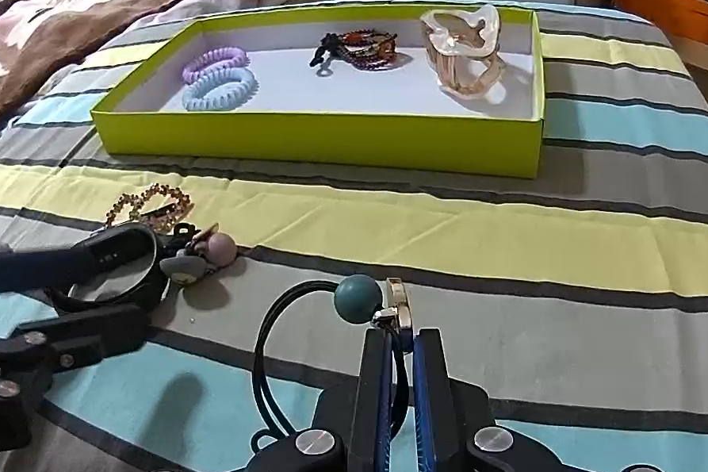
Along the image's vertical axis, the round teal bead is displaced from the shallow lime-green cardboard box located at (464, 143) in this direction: down.
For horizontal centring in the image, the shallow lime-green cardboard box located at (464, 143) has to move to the left.
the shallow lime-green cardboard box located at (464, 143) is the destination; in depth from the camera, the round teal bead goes farther
